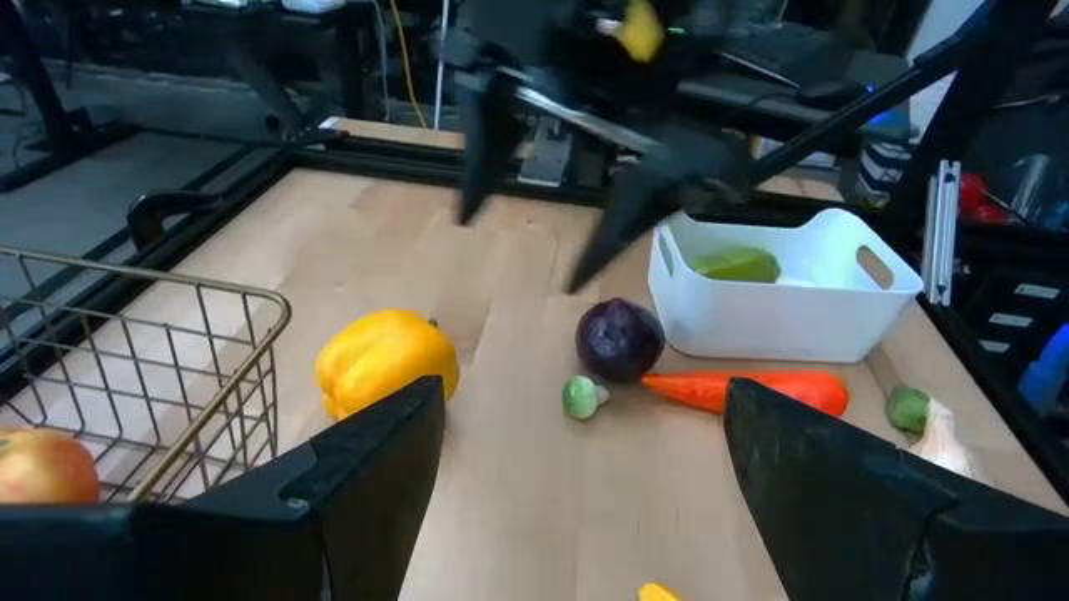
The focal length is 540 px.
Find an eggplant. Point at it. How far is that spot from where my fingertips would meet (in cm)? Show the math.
Where the fingertips would meet: at (589, 400), depth ~ 11.0 cm
Eggplant: at (622, 339), depth ~ 39.6 cm
Forward = object depth - fingertip depth = 39.6 - 11.0 = 28.6 cm
Right of the fingertips ~ 5.0 cm
Down from the fingertips ~ 0.6 cm
Total distance = sqrt(forward**2 + right**2 + down**2) = sqrt(28.6**2 + 5.0**2 + 0.6**2) = 29.0 cm
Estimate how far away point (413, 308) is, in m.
0.471
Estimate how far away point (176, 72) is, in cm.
322.1
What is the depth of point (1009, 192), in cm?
92.7
